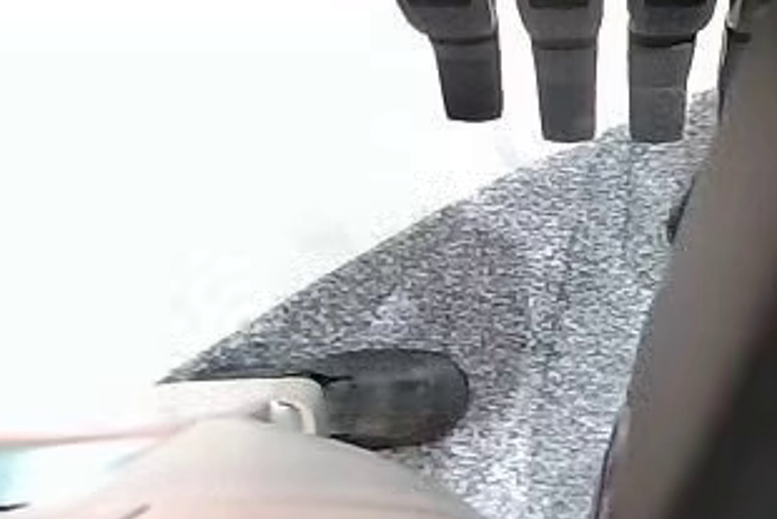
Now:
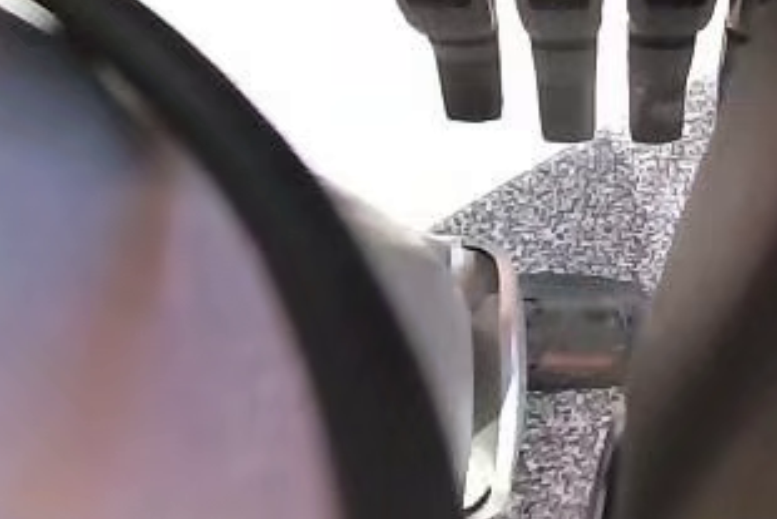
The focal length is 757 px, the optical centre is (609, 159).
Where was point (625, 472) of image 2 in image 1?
on the gripper
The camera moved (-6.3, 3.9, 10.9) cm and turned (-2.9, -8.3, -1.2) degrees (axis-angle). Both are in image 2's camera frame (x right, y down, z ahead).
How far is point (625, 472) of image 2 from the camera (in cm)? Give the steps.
Match in image 1: it moves with the camera, so can't triangulate
Depth ≈ 9.5 cm
